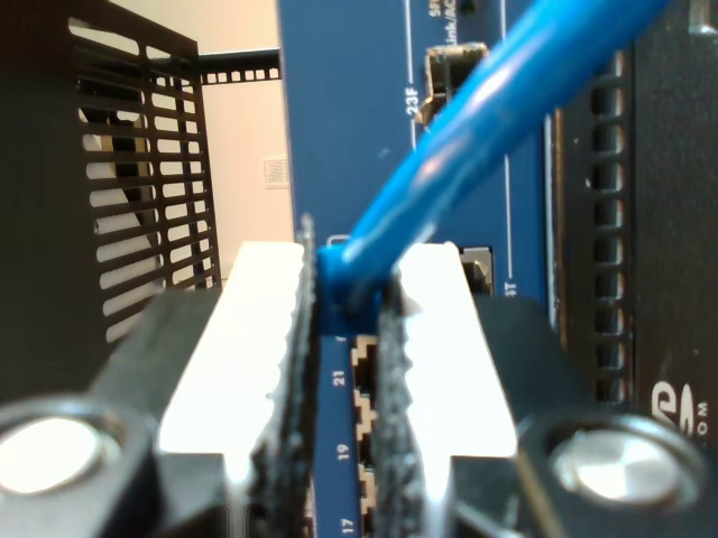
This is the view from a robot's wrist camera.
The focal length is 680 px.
Prompt: Not the pixel distance, the real one: how far is the network switch near (x=349, y=124) from the spot at (x=201, y=297)?
Response: ~1.7 inches

Prompt: How far off is the network switch near (x=349, y=124) from whoever took this picture?
Response: That's 4.6 inches.

Prompt: Work out how far the spot at (x=422, y=300) is from the camera's viewpoint.
Response: About 3.6 inches from the camera.

